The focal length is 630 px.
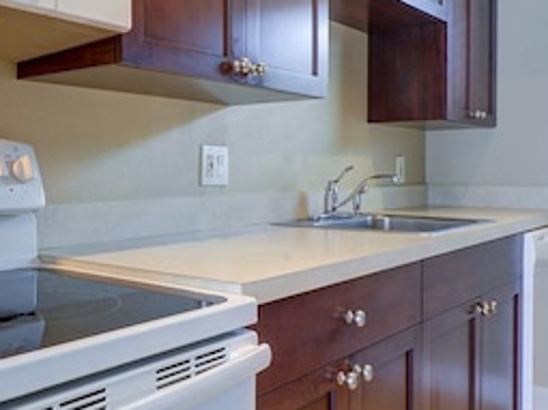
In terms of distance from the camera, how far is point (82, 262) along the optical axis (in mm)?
1230

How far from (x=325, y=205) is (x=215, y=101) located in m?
0.74

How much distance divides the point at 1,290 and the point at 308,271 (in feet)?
1.79

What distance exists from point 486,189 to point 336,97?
3.60 feet

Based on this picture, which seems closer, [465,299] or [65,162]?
[65,162]

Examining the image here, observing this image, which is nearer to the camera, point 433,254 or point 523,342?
point 433,254

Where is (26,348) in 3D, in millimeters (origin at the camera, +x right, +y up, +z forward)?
(-285, -164, 706)

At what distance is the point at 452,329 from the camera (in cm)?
181

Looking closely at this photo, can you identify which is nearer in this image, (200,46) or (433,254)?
(200,46)

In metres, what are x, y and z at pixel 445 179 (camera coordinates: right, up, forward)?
(0.86, 0.14, 3.26)

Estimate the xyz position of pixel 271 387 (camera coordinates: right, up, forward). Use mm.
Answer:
(-8, -318, 1112)

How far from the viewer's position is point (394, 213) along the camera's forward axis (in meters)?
2.71

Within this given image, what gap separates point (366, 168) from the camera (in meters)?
2.71

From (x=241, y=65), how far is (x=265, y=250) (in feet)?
1.38

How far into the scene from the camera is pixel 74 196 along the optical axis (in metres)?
1.43

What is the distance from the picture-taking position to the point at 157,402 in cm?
78

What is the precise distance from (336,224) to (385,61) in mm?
816

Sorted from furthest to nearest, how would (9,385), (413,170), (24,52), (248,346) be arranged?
1. (413,170)
2. (24,52)
3. (248,346)
4. (9,385)

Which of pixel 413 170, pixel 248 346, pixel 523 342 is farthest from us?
pixel 413 170

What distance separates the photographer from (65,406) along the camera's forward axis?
0.69 meters

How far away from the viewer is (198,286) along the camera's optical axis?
1066 millimetres

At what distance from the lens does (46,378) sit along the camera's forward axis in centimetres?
67

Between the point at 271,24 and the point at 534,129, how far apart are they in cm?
193
